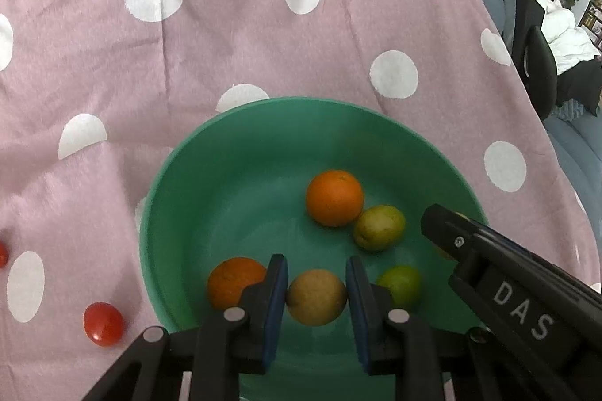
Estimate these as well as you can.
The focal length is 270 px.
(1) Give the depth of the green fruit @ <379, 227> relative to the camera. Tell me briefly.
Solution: It's about 19.4 cm away.
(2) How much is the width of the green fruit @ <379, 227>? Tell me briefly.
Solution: Best guess: 4.1 cm.
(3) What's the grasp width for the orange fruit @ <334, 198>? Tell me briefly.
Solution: I'd estimate 4.4 cm.
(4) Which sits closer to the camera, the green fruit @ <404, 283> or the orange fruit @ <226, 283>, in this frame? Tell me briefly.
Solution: The closer one is the orange fruit.
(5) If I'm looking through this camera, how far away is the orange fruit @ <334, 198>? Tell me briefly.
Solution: Estimated at 19.6 cm.
